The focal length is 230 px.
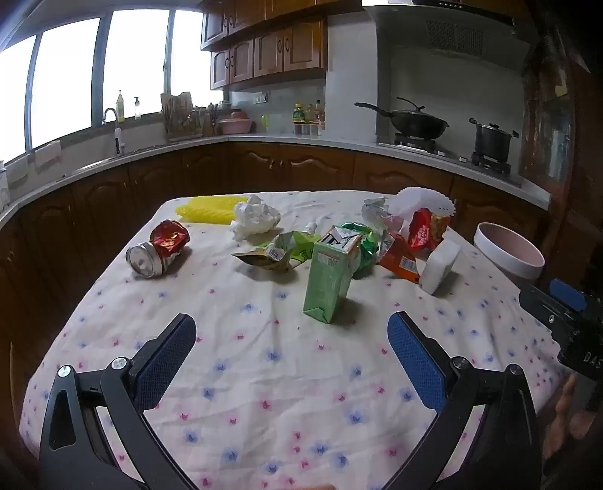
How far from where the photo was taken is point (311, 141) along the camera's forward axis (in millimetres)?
1104

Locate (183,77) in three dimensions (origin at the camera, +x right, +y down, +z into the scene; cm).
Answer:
(-98.9, -157.9, 156.0)

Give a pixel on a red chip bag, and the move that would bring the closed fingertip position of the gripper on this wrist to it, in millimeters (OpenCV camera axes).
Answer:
(426, 228), offset (206, -64, 178)

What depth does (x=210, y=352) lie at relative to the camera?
0.630 feet

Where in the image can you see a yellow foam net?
[211,209]

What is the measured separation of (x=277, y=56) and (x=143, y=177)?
3.972 ft

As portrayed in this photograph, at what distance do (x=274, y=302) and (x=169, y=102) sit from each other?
1814mm

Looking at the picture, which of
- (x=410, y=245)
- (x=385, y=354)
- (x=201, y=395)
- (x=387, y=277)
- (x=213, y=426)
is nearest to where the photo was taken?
(x=213, y=426)

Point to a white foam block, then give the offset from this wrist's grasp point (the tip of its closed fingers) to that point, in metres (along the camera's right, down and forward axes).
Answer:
(439, 266), offset (0.181, -0.012, 0.108)

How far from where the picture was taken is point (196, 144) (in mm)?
1298

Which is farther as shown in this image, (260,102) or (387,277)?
(260,102)

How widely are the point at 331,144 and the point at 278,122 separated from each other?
2.563 ft

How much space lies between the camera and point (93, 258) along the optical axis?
0.942 metres

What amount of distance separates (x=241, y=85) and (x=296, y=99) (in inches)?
21.91

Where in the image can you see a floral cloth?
[283, 362]

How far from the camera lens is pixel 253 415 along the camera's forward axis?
14.2 centimetres

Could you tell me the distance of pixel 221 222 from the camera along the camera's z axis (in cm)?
43.1

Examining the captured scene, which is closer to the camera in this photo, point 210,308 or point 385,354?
point 385,354

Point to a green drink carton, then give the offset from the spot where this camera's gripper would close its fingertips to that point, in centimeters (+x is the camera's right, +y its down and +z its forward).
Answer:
[332, 275], offset (3.7, -1.0, 7.3)

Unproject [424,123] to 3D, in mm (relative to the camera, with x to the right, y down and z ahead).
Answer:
(667, -619, 891)

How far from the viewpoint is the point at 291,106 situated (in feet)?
5.430

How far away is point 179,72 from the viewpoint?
4.935ft

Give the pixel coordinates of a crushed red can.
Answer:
(160, 249)
